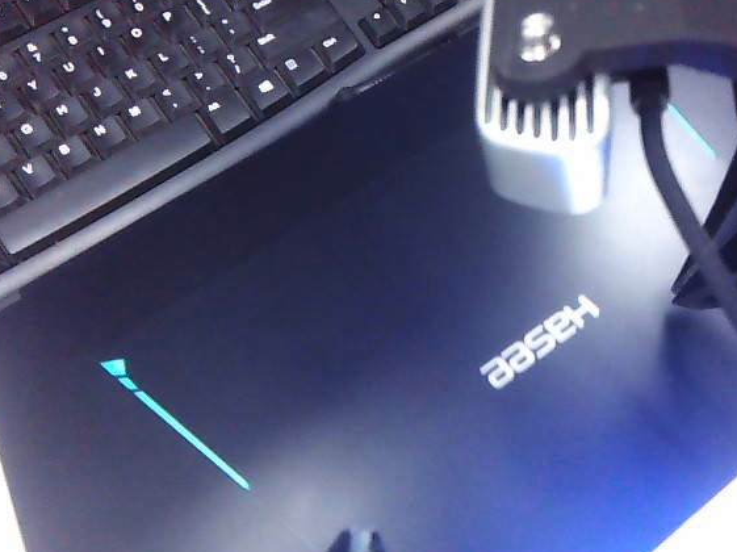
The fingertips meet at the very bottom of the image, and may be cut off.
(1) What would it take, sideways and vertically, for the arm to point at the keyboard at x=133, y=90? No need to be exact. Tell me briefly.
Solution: Approximately 0.14 m left and 0.02 m up.
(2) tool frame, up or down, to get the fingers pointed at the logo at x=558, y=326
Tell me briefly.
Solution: Move the gripper down.
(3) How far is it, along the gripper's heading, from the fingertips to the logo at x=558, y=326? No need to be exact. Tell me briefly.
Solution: 0.15 m more.
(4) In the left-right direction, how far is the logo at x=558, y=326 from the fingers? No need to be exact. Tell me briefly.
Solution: That's 0.07 m right.
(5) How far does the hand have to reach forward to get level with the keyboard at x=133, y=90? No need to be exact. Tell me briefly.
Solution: Around 0.26 m forward.
